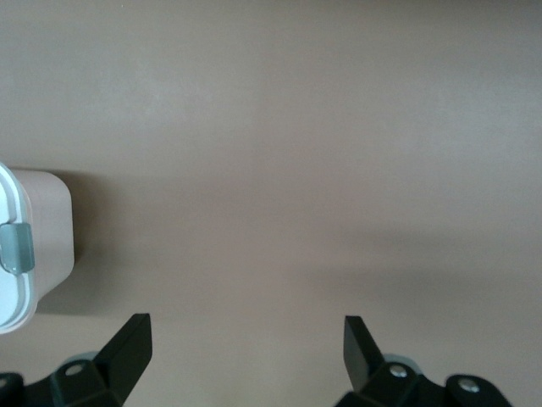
The lateral correction needed for the clip at (17, 248) is to the left.
The distance from the camera to the clip at (17, 248) comes out to 0.41 m.
